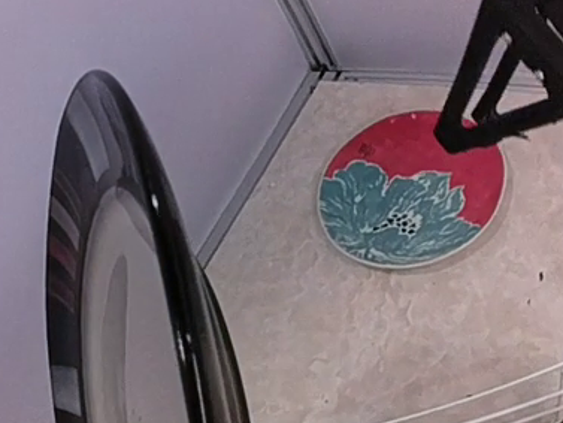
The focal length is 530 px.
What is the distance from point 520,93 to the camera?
60.4 cm

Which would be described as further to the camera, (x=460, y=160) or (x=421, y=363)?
(x=460, y=160)

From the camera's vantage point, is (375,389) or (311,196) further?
(311,196)

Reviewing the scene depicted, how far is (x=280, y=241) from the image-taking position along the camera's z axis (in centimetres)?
62.8

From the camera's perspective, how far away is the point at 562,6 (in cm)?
19.7

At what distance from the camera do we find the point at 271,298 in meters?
0.582

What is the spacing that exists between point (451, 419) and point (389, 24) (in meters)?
0.535

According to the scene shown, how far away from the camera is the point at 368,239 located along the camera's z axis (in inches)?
21.91

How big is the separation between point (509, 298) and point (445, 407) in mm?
118

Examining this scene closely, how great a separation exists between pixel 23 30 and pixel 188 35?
221 mm

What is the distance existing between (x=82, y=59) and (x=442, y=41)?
48.0cm

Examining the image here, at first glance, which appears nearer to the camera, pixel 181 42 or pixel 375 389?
pixel 375 389

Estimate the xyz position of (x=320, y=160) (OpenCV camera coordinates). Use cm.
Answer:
(5.0, -6.5, 67.9)

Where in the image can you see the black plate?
(127, 340)

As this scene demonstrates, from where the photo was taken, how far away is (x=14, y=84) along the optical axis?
44.7 cm

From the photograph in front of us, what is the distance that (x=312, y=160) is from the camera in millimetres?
687

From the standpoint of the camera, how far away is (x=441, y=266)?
0.516 m

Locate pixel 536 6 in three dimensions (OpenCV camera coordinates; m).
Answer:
(0.112, -0.086, 0.199)
